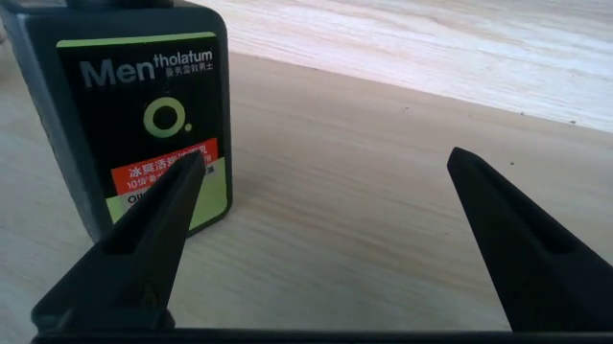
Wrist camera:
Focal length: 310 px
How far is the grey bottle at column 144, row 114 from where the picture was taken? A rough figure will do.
That's 12 cm.
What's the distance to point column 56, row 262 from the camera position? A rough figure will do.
Looks like 14 cm.
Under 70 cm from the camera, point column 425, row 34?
yep
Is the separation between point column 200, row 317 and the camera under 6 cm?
nope
